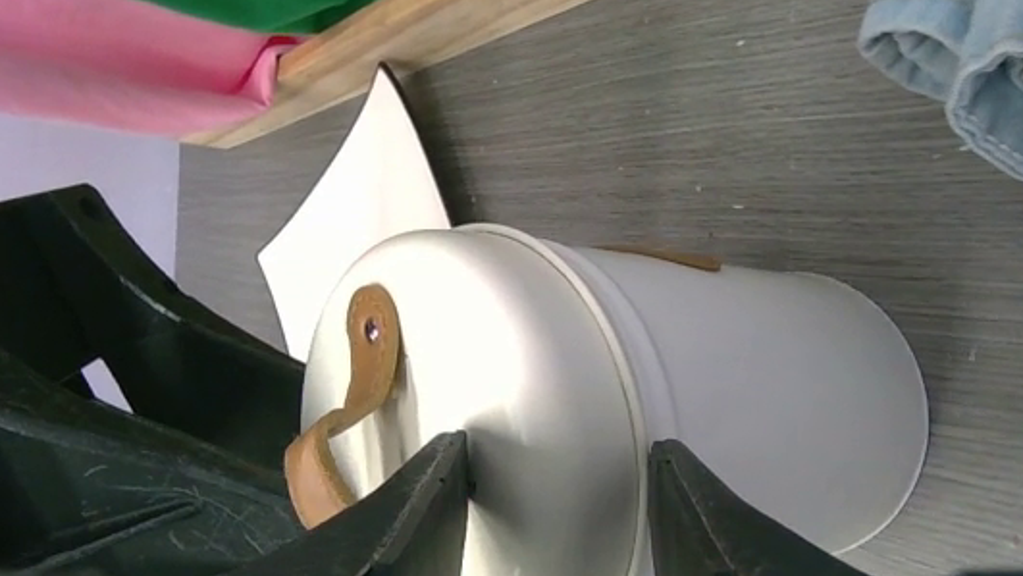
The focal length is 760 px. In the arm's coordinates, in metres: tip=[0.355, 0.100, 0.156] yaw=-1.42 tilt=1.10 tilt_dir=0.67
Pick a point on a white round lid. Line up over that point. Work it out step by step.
White round lid: at (515, 363)
Going straight down, the gripper lands at: (560, 452)
Offset right in the image ≈ 0.002 m
Offset up in the image ≈ 0.017 m
Image right, in the arm's axes = (cos(yaw), sin(yaw)) = (cos(-1.42), sin(-1.42)) = (0.150, -0.989)
Image up, in the arm's axes = (-sin(yaw), cos(yaw)) = (0.989, 0.150)
Move = offset right × image right + offset up × image up = 0.002 × (0.150, -0.989) + 0.017 × (0.989, 0.150) = (0.017, 0.001) m
Target = tip + move = (0.355, 0.100) + (0.017, 0.001) = (0.372, 0.101) m
Distance to move = √(0.017² + 0.001²) = 0.017 m
Lined up before the move (within 0.02 m)? 0.017 < 0.02, so yes
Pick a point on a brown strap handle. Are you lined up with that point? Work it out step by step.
Brown strap handle: at (322, 496)
Going straight down, the gripper lands at: (560, 452)
Offset right in the image ≈ -0.034 m
Offset up in the image ≈ -0.009 m
Image right, in the arm's axes = (cos(yaw), sin(yaw)) = (cos(-1.42), sin(-1.42)) = (0.150, -0.989)
Image up, in the arm's axes = (-sin(yaw), cos(yaw)) = (0.989, 0.150)
Move = offset right × image right + offset up × image up = -0.034 × (0.150, -0.989) + (-0.009) × (0.989, 0.150) = (-0.014, 0.032) m
Target = tip + move = (0.355, 0.100) + (-0.014, 0.032) = (0.341, 0.132) m
Distance to move = √((-0.014)² + 0.032²) = 0.035 m
Lined up (within 0.02 m)? 0.035 ≥ 0.02, so no
